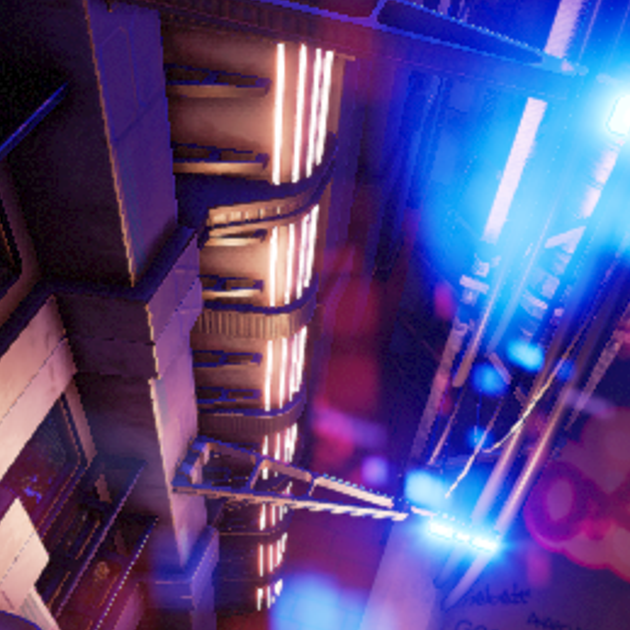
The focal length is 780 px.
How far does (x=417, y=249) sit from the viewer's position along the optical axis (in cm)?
1539

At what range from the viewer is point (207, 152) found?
6.56 meters

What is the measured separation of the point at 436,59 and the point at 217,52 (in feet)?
7.72

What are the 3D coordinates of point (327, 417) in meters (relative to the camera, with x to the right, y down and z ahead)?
(0.35, 2.27, 16.98)

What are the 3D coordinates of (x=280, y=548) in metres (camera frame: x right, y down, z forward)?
(-0.51, 3.94, 13.01)

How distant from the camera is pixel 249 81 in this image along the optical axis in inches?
240

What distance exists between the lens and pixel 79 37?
428 cm

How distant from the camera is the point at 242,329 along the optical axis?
8.12m

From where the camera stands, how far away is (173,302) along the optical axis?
600cm

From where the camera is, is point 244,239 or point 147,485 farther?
point 147,485

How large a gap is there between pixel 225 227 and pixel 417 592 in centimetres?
682

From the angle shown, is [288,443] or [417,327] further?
[417,327]

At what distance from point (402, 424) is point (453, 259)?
418 centimetres

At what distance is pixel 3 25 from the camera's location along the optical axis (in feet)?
14.1

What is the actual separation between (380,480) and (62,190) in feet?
41.0

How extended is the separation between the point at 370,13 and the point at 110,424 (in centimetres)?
418

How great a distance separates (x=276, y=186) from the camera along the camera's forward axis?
677 cm

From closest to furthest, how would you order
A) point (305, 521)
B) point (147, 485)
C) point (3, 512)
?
point (3, 512) → point (147, 485) → point (305, 521)

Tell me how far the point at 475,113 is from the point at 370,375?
23.6ft

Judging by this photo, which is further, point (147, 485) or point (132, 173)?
point (147, 485)

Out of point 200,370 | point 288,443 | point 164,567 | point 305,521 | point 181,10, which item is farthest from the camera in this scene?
point 305,521

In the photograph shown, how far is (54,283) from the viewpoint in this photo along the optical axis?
559cm

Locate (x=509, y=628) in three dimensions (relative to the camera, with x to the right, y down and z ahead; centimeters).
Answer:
(330, 539, 1242)
